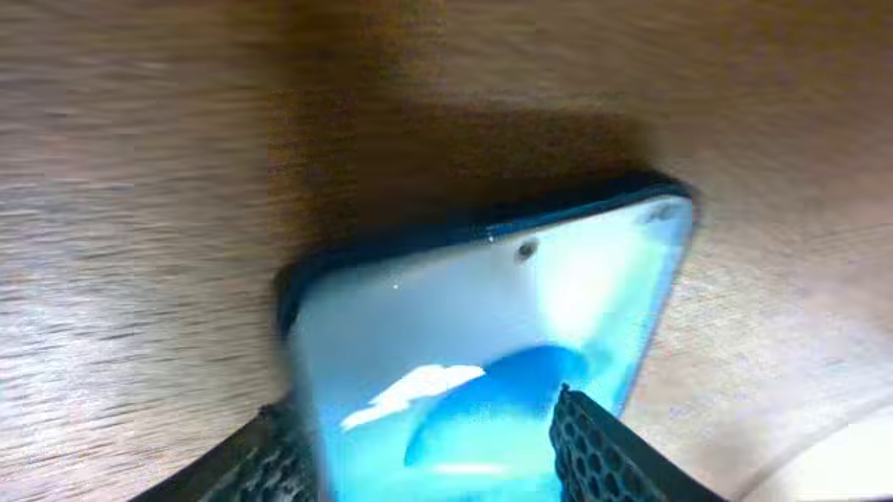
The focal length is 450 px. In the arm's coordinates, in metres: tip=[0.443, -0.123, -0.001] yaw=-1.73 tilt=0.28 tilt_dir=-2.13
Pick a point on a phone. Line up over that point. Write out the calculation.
Phone: pixel (444, 321)
Spot straight below the gripper: (441, 409)
Error right in the picture ~ 0.000 m
Error up in the picture ~ 0.024 m
Picture right, in the arm's axes = (cos(yaw), sin(yaw)) = (cos(-1.73), sin(-1.73)) = (-0.159, -0.987)
Picture up, in the arm's axes = (-sin(yaw), cos(yaw)) = (0.987, -0.159)
Move = error right * picture right + error up * picture up = 0.000 * (-0.159, -0.987) + 0.024 * (0.987, -0.159) = (0.024, -0.004) m
Target = tip + move = (0.443, -0.123) + (0.024, -0.004) = (0.467, -0.127) m
Distance to move = sqrt(0.024**2 + (-0.004)**2) = 0.024 m
Lined up already (within 0.02 m)? 0.024 >= 0.02, so no
